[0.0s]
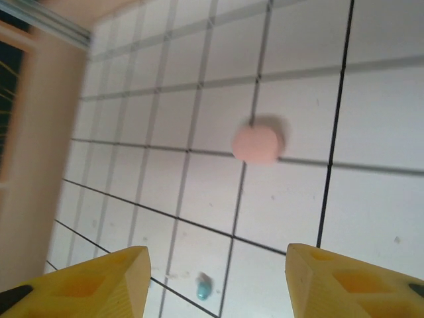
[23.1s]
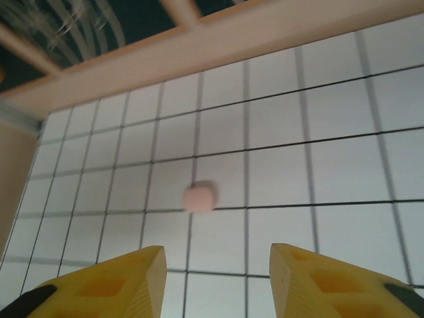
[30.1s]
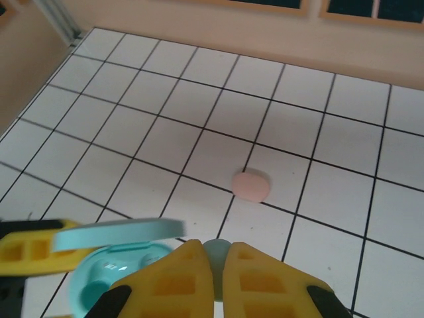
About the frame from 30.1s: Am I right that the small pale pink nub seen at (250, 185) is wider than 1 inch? Yes
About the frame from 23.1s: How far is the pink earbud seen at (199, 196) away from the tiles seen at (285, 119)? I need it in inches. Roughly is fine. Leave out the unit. 8
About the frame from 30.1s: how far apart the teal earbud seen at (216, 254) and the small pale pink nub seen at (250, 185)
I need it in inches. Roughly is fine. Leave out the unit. 14
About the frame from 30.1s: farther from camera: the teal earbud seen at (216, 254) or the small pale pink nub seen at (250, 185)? small pale pink nub
